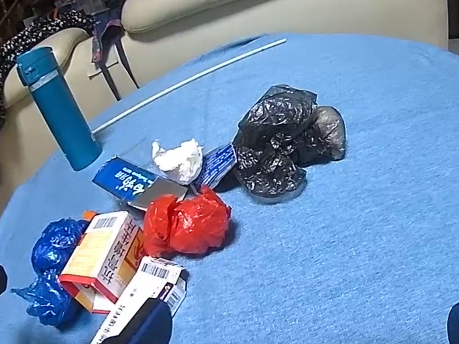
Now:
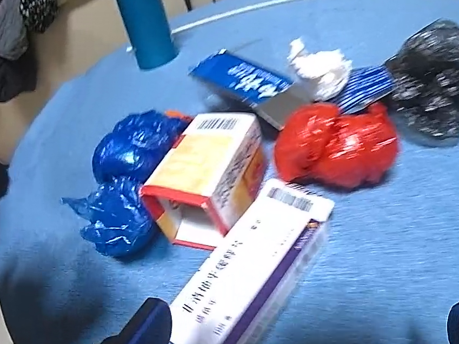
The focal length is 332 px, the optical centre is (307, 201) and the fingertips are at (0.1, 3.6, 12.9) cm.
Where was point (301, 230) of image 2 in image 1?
[159, 292]
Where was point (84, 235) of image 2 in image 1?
[29, 312]
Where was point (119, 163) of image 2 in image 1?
[46, 260]
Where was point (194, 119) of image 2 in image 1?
[93, 219]
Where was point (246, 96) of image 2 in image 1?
[125, 195]
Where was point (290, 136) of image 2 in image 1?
[147, 224]
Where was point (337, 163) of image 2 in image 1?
[181, 239]
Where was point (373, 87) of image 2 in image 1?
[223, 164]
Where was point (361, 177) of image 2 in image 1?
[203, 245]
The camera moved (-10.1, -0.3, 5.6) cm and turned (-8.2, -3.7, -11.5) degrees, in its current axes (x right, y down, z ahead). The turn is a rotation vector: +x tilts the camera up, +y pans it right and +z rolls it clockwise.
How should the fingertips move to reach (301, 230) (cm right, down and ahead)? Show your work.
In image 1: (159, 292)
Lens distortion: too large to triangulate
Depth by eye ~ 18.0 cm
Right of the camera = (x - centre x) * depth / focal length = (301 - 307) * 18.0 / 332 = -0.3 cm
Down from the camera = (y - centre y) * depth / focal length = (230 - 201) * 18.0 / 332 = 1.6 cm
From the fingertips = (right, down, depth) - fingertips = (-0.3, 1.6, 18.0) - (0.1, 3.6, 12.9) = (-0.4, -2.0, 5.1) cm
Would closing now pinch that exact spot? no
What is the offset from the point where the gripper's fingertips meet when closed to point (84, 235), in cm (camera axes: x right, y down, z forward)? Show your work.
In image 1: (29, 312)
Lens distortion: too large to triangulate
Depth by eye ~ 16.8 cm
Right of the camera ~ -13.5 cm
Down from the camera ~ 2.0 cm
From the fingertips = (right, down, depth) - fingertips = (-13.5, 2.0, 16.8) - (0.1, 3.6, 12.9) = (-13.6, -1.6, 3.9) cm
Would closing now pinch that exact spot? no
